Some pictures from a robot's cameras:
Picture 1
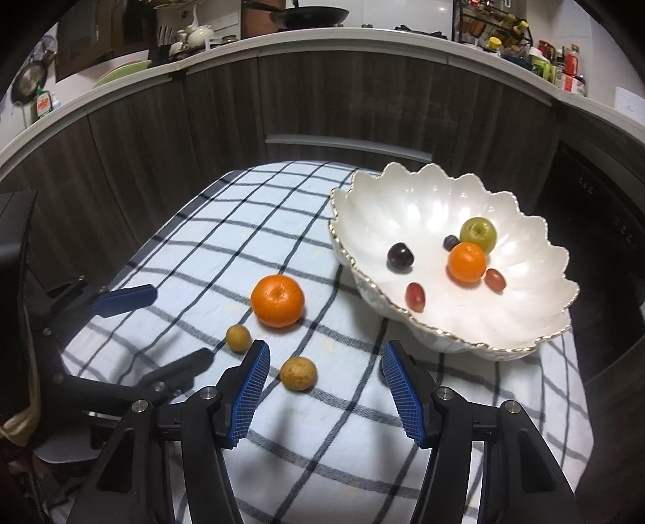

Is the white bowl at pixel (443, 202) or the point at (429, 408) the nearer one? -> the point at (429, 408)
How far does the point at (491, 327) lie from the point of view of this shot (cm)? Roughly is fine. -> 20 cm
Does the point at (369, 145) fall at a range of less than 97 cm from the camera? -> yes
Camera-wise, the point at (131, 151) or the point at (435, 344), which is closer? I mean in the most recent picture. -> the point at (435, 344)
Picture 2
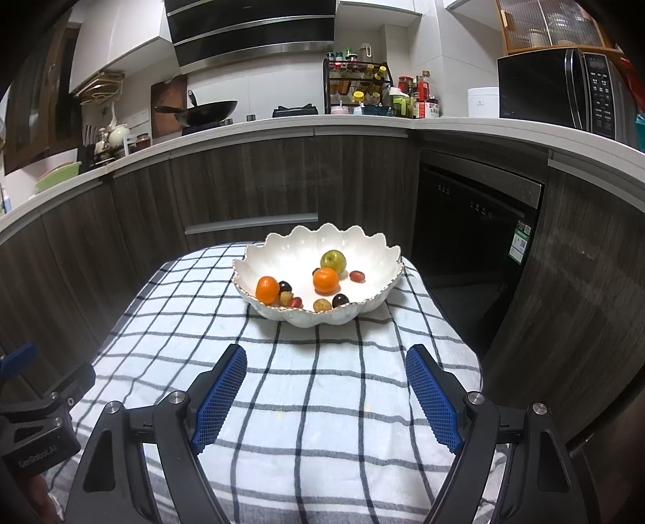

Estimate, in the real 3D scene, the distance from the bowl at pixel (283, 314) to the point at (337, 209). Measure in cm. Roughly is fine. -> 74 cm
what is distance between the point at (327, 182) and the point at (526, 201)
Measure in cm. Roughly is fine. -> 70 cm
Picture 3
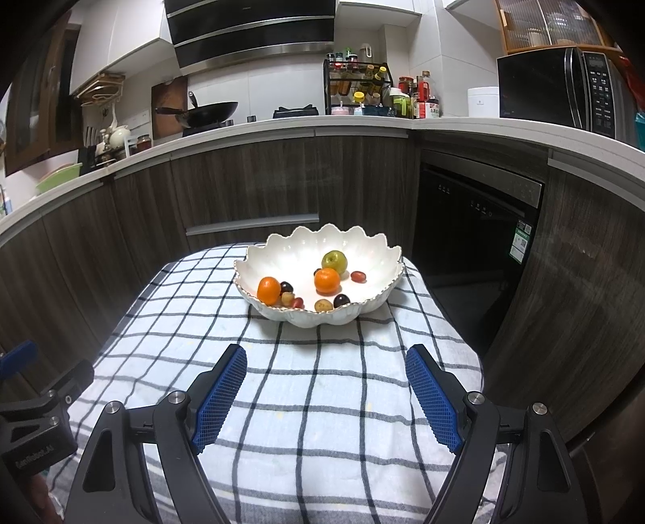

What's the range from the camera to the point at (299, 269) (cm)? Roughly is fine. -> 50 cm
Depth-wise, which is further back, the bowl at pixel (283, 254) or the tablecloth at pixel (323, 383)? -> the bowl
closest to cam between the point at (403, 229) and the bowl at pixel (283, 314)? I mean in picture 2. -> the bowl at pixel (283, 314)
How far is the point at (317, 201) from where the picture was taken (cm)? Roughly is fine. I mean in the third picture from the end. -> 36 cm
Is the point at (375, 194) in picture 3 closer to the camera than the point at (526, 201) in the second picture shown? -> no
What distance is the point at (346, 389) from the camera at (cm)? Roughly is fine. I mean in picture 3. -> 27 cm
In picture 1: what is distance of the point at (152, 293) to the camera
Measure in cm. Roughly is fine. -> 16 cm
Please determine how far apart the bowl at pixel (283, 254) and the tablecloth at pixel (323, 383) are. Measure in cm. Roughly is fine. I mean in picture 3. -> 30 cm
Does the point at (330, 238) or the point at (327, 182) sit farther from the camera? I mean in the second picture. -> the point at (327, 182)
